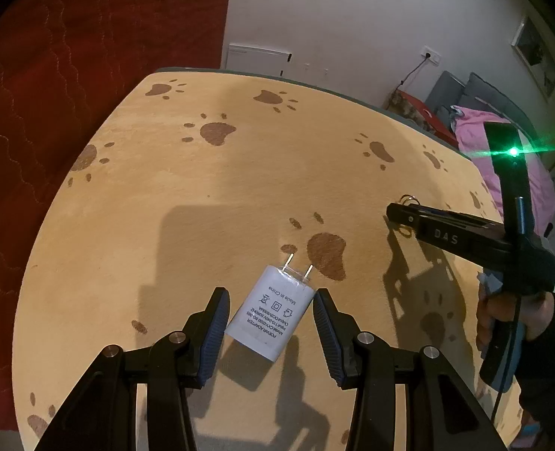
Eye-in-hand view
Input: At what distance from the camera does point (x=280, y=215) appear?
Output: 0.200 m
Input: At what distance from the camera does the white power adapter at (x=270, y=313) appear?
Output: 0.106 m
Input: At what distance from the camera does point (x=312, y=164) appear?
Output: 0.243 m
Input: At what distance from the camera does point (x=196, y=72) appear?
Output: 0.314 m
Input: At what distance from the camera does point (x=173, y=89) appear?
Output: 0.273 m
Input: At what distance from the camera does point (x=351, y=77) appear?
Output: 1.306 m
